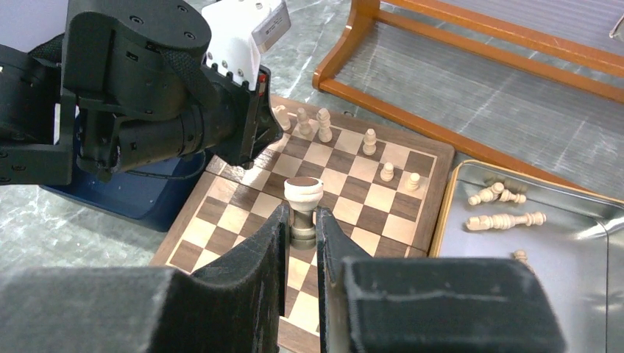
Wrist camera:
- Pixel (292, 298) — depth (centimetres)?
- Its depth is about 34 cm.
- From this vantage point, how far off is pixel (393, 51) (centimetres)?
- Its depth is about 51 cm.
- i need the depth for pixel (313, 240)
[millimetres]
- Somewhere near 139 mm.
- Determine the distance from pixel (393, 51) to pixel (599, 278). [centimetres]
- Looks like 40 cm.
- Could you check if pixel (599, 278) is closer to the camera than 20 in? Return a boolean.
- True
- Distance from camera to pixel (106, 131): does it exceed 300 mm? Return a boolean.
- False
